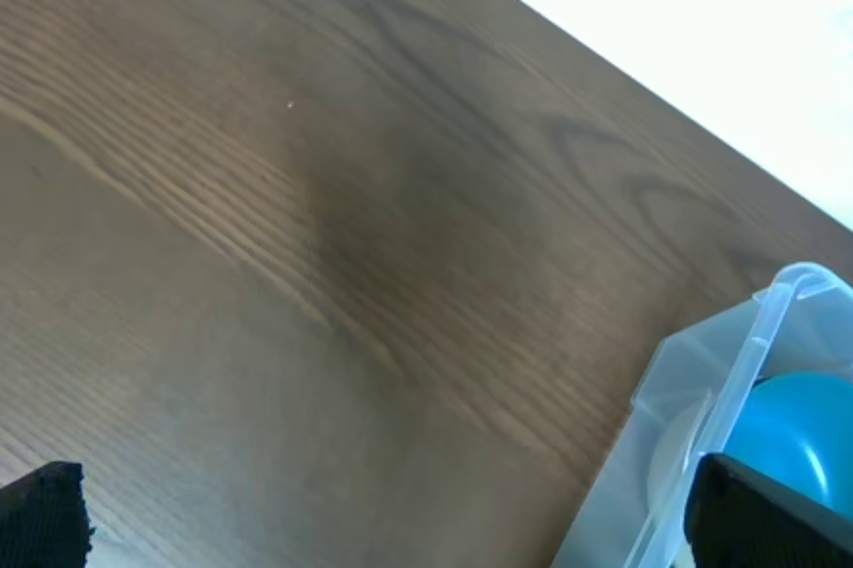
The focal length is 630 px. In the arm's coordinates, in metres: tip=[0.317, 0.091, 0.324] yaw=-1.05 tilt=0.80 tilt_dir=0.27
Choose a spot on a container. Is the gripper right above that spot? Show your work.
Container: at (807, 326)
Spot straight below the gripper: (240, 473)
Gap right in the image ≈ 0.349 m
Gap up in the image ≈ 0.094 m
Image right, in the arm's axes = (cos(yaw), sin(yaw)) = (cos(-1.05), sin(-1.05)) = (0.498, -0.867)
Image up, in the arm's axes = (-sin(yaw), cos(yaw)) = (0.867, 0.498)
Move = gap right × image right + gap up × image up = 0.349 × (0.498, -0.867) + 0.094 × (0.867, 0.498) = (0.255, -0.256) m
Goal = tip + move = (0.317, 0.091) + (0.255, -0.256) = (0.572, -0.165) m
Distance to move = √(0.255² + (-0.256)²) = 0.361 m
Lined up (within 0.02 m)? 0.361 ≥ 0.02, so no
